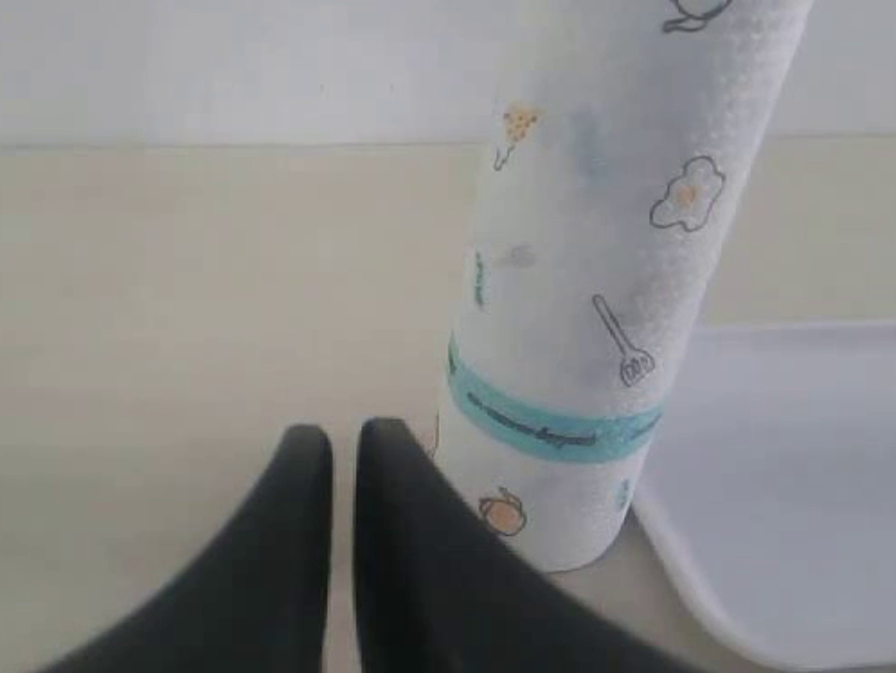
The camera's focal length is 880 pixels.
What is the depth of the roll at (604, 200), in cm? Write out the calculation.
Real span ≈ 7.5 cm
Endpoints: (489, 158), (722, 244)
Span in pixels = √((722 - 489)² + (244 - 158)²) = 248 px
Depth = focal length · real span / span in pixels = 880 · 7.5 / 248 = 26.6 cm
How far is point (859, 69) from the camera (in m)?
0.701
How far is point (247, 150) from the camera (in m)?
0.680
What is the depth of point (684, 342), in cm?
29.7
